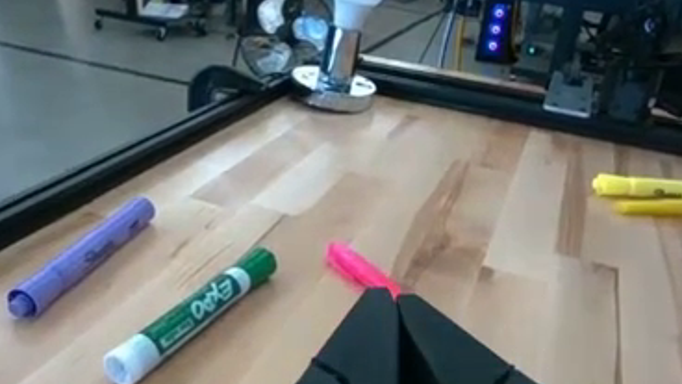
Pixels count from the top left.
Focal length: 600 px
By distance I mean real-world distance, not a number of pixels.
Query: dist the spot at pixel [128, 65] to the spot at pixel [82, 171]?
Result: ~3165 millimetres
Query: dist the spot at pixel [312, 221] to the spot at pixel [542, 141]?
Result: ~304 millimetres
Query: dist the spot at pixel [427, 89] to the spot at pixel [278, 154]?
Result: ~245 millimetres
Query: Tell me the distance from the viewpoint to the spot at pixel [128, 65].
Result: ~3352 millimetres
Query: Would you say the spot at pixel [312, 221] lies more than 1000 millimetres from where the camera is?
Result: no
